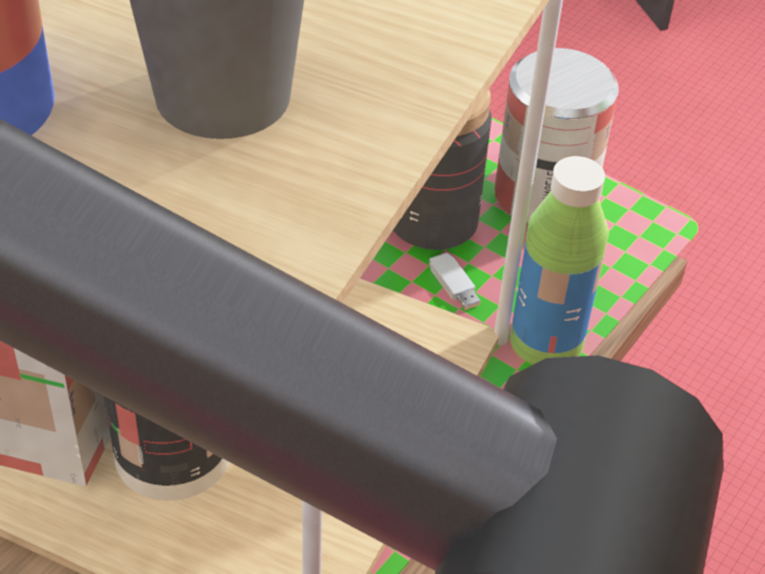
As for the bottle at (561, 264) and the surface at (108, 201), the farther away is the bottle at (561, 264).
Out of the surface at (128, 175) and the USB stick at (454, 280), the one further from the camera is the USB stick at (454, 280).
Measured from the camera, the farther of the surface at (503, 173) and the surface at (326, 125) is the surface at (503, 173).
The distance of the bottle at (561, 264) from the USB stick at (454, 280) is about 13cm.
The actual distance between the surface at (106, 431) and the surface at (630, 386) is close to 52cm.
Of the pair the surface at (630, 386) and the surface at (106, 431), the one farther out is the surface at (106, 431).
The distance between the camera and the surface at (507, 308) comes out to 89cm.
